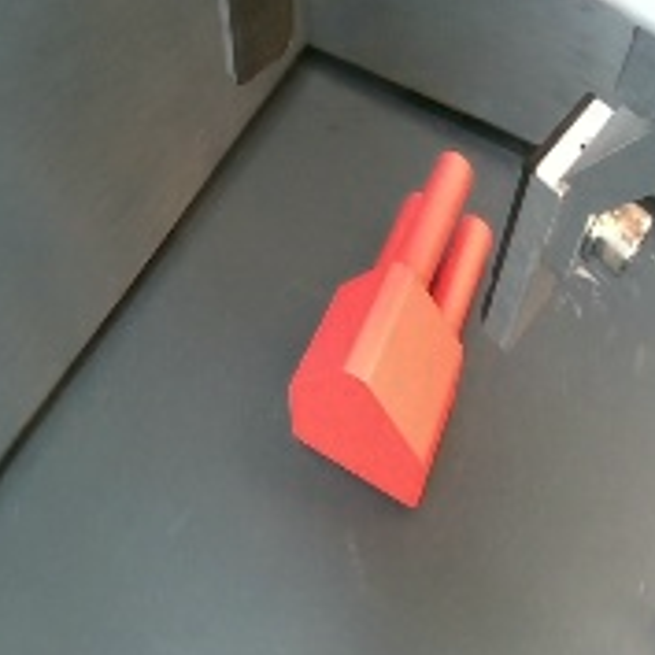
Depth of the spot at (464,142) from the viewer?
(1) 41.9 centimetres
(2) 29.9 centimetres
2
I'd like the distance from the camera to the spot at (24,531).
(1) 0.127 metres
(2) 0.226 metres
2
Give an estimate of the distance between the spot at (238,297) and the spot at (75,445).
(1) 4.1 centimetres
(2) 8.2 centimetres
2
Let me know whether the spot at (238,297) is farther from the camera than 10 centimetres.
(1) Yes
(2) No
1
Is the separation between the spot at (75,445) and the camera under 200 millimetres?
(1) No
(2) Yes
1
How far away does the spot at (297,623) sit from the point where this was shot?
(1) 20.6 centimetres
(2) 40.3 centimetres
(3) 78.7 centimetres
1
